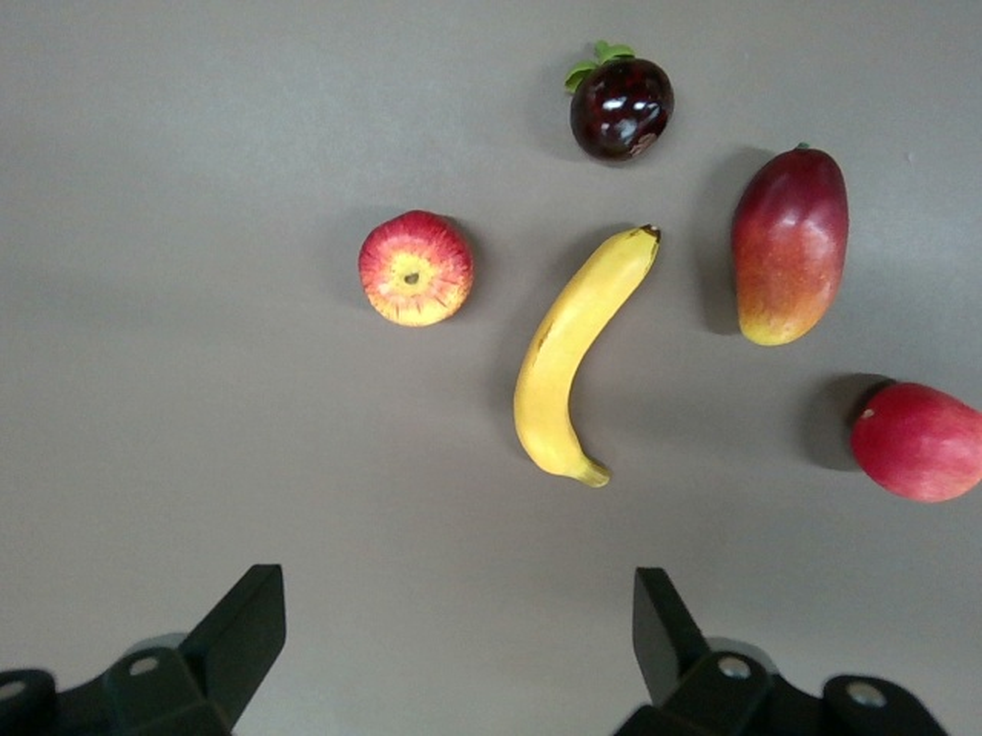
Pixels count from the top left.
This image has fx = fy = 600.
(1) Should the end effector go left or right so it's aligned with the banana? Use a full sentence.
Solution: The lateral correction needed for the banana is to the right.
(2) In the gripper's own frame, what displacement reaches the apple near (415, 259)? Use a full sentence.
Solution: The TCP reaches the apple near (415, 259) after a tool-frame translation of 1.5 in to the left, 4.5 in up and 8.0 in forward.
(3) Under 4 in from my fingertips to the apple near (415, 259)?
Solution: no
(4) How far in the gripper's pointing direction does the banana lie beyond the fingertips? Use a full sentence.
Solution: Only counting the approach direction, the banana is forward of the fingertip plane by 8.9 in.
